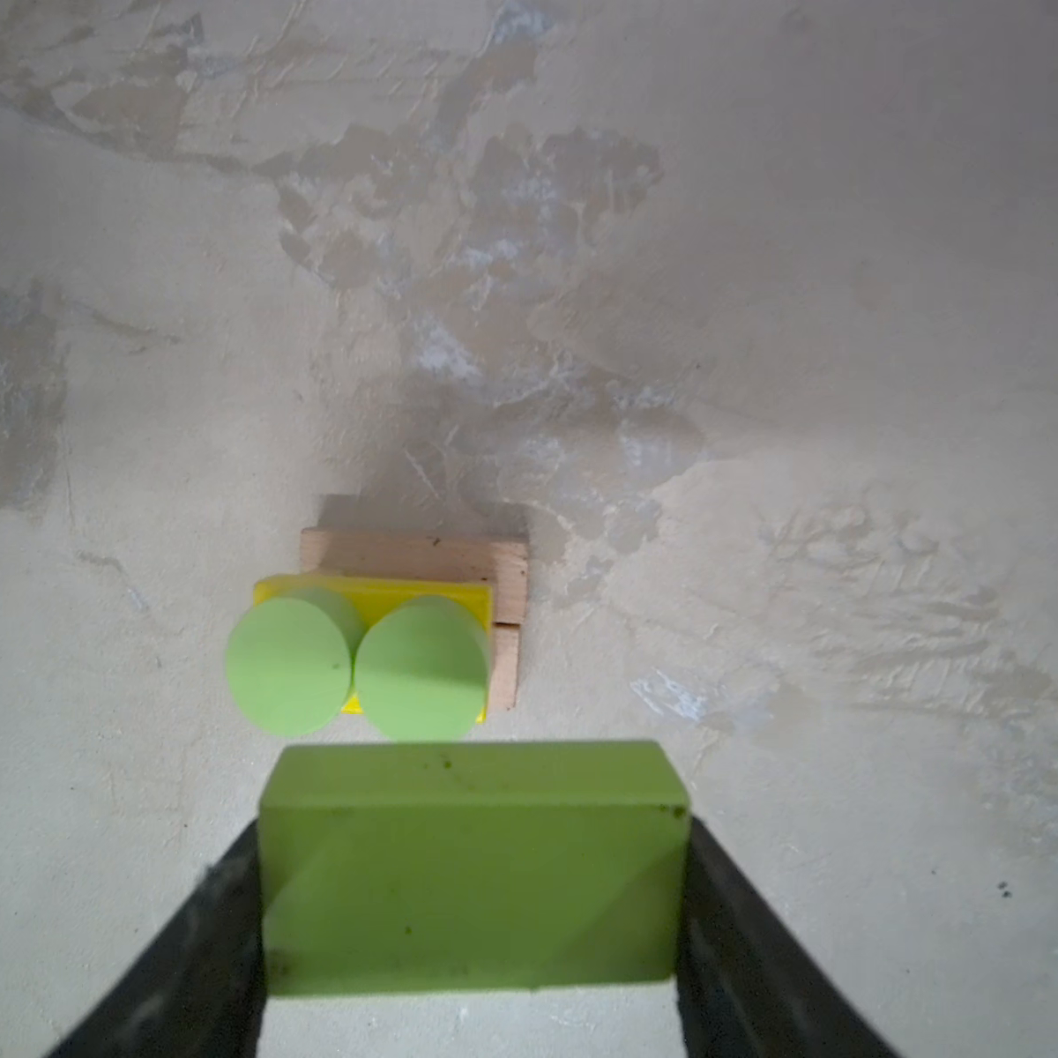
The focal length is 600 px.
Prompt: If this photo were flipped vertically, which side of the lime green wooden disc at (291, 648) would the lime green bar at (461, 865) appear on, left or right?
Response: Right.

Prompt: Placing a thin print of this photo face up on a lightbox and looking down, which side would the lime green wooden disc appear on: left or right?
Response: Left.

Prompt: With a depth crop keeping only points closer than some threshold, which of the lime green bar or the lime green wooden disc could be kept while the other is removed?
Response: The lime green bar.

